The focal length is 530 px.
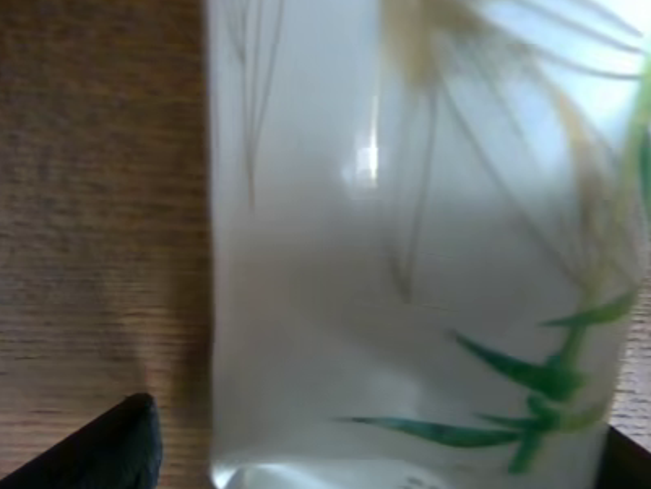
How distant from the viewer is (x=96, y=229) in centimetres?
9.1

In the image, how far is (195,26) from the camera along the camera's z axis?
81mm

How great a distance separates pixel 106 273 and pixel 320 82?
0.164 feet

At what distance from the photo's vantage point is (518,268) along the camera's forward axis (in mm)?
90

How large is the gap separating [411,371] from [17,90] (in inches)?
3.09

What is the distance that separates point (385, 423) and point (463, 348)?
0.062 ft

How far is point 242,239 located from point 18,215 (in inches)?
1.48

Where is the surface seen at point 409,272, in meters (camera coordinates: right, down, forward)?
(0.014, 0.005, 0.088)

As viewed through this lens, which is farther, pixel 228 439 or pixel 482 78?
pixel 228 439

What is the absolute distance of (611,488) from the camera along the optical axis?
0.069 meters

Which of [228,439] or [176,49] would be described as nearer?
[176,49]

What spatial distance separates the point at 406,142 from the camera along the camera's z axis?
0.081 meters

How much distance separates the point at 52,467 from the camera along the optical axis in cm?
6.8

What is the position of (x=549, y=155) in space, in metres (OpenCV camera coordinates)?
(0.037, -0.015, 0.085)

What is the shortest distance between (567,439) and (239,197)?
67mm

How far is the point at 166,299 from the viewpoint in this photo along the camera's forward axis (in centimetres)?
9.6

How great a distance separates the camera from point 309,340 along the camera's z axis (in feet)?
0.303

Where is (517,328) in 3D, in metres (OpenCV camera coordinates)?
(0.034, 0.015, 0.093)

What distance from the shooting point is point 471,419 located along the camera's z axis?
0.092 metres

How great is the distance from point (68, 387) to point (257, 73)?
6.8 centimetres
